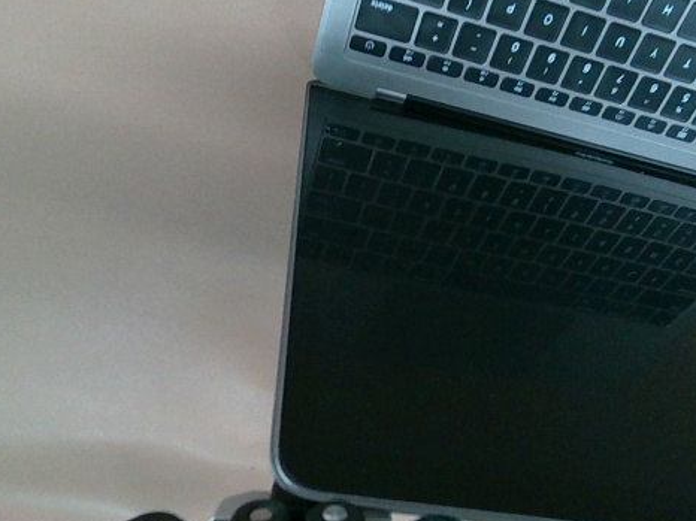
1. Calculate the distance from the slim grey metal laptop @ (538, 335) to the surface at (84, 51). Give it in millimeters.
232mm
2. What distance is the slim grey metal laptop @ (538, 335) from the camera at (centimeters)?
18.4cm
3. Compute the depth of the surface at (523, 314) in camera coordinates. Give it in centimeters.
19.0cm
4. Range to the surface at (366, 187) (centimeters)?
22.1cm
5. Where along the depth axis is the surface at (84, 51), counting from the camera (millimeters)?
263mm
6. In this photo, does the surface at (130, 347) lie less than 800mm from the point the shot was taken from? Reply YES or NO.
YES
